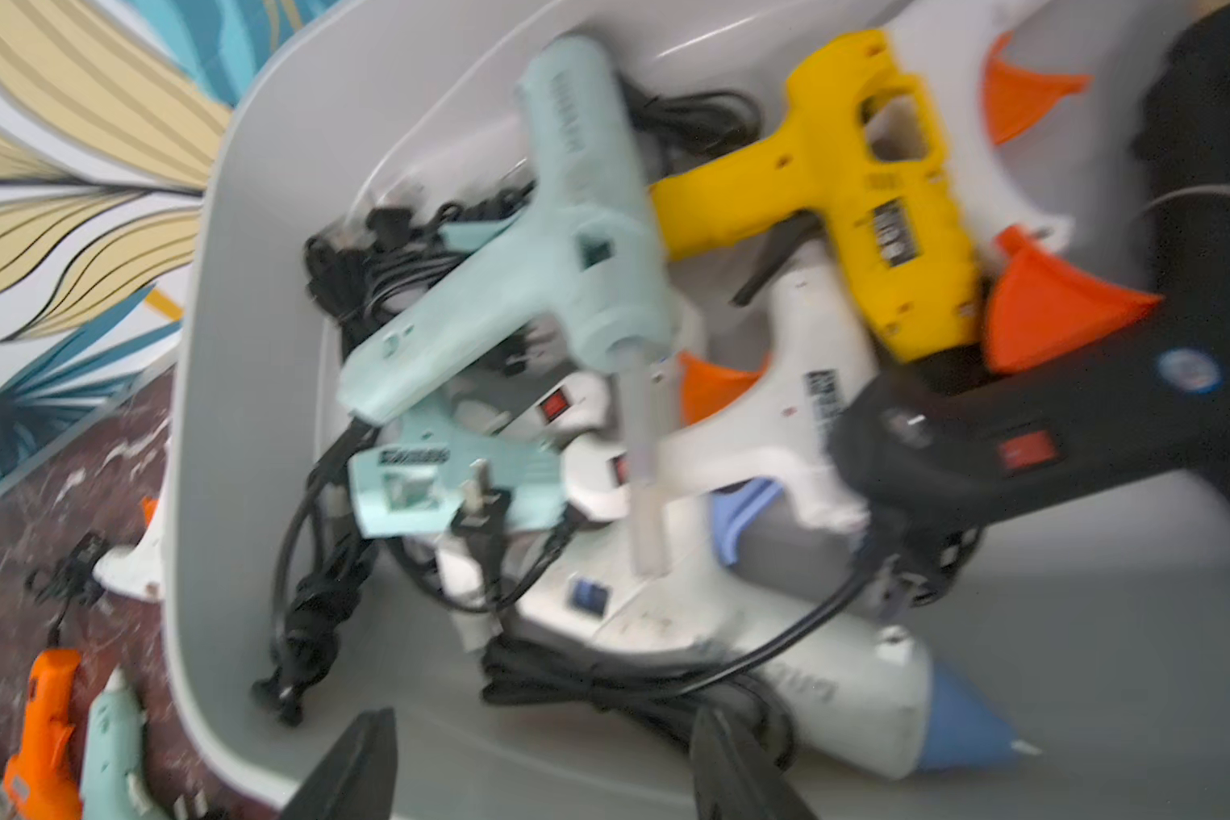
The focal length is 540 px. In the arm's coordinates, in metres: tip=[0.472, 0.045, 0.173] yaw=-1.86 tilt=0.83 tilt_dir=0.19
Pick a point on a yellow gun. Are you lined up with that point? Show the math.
Yellow gun: pixel (889, 212)
Going straight down, the gripper lands at: (678, 664)
Gap right in the image: about 0.078 m
Gap up in the image: about 0.135 m
Image right, in the arm's axes = (cos(yaw), sin(yaw)) = (cos(-1.86), sin(-1.86)) = (-0.285, -0.958)
Image up, in the arm's axes = (-sin(yaw), cos(yaw)) = (0.958, -0.285)
Move = gap right * image right + gap up * image up = 0.078 * (-0.285, -0.958) + 0.135 * (0.958, -0.285) = (0.107, -0.113) m
New position = tip + move = (0.472, 0.045) + (0.107, -0.113) = (0.579, -0.068) m
Distance to move = sqrt(0.107^2 + (-0.113)^2) = 0.156 m
Lined up (within 0.02 m)? 0.156 >= 0.02, so no
